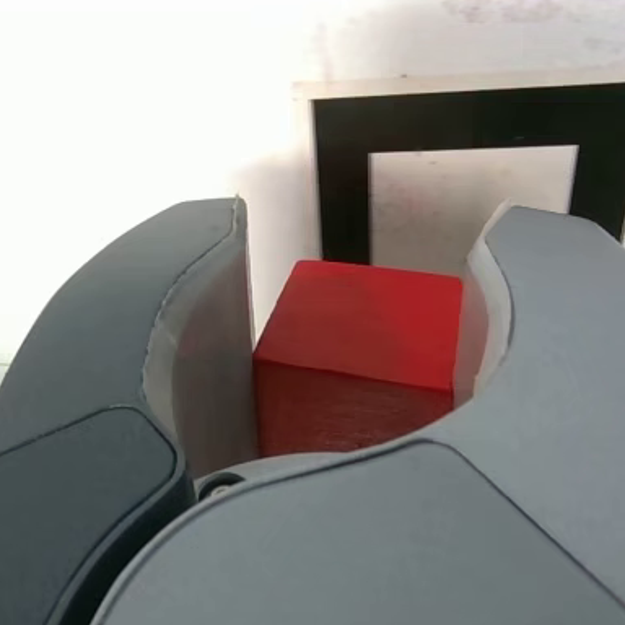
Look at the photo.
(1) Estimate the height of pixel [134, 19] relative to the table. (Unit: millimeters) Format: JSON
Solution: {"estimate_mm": 0}
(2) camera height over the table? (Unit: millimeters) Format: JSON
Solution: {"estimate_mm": 197}
